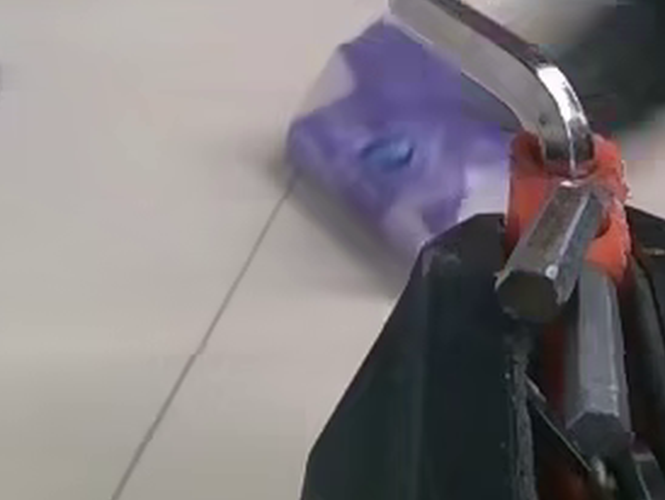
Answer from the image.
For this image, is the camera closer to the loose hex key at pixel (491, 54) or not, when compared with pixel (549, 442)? nope
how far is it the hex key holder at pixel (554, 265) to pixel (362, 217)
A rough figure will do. 32cm
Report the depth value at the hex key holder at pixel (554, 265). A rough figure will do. 7cm
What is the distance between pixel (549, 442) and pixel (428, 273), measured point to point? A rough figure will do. 2cm
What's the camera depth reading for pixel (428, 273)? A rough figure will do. 8cm
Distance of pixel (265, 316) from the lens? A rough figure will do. 36cm
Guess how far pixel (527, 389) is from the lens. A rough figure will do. 7cm
